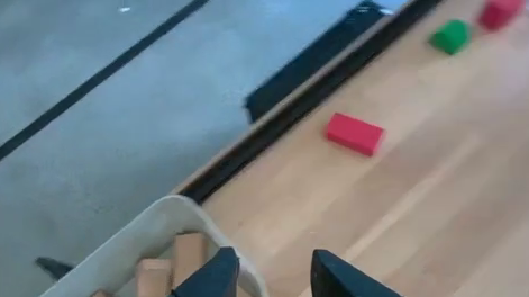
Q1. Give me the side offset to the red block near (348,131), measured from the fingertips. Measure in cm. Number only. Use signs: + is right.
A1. 10.8

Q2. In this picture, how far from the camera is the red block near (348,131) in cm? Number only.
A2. 40.6

